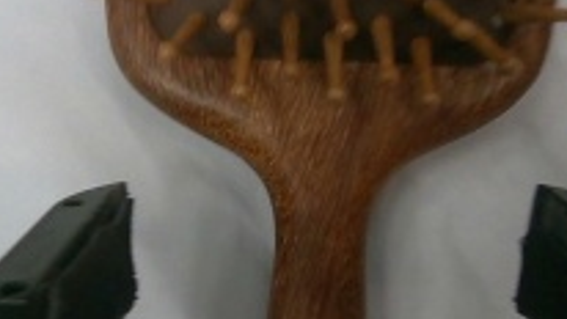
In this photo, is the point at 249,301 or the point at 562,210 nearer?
the point at 562,210

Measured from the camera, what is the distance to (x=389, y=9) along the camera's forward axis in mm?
103

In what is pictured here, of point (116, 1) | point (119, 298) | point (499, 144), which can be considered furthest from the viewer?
point (499, 144)

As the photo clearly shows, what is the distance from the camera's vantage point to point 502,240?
0.126 m

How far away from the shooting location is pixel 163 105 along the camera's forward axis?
0.109 metres

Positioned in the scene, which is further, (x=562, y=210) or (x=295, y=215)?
(x=295, y=215)

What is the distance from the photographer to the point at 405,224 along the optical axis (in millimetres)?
126

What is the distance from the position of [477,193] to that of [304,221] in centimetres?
4.1

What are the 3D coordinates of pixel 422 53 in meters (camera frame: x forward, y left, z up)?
(0.105, -0.024, 0.018)

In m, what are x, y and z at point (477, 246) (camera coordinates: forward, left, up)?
(0.126, -0.041, -0.018)

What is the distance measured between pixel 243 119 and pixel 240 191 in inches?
0.86

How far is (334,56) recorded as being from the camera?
10.3 centimetres

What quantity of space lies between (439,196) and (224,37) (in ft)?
0.183

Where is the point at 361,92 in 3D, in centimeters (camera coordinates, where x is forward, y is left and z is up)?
(10.8, -1.4, 1.2)

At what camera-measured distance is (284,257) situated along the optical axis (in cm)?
11.0

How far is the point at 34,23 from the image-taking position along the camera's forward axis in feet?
0.405

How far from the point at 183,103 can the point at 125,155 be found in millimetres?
24

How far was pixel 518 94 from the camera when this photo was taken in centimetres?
11.3

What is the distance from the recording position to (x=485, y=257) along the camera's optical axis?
12.6cm

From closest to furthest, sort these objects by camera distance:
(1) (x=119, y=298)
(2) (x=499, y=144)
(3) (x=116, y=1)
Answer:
(1) (x=119, y=298) → (3) (x=116, y=1) → (2) (x=499, y=144)

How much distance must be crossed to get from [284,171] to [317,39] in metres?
0.024

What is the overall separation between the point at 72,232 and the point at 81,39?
6.0cm

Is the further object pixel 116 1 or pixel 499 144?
pixel 499 144
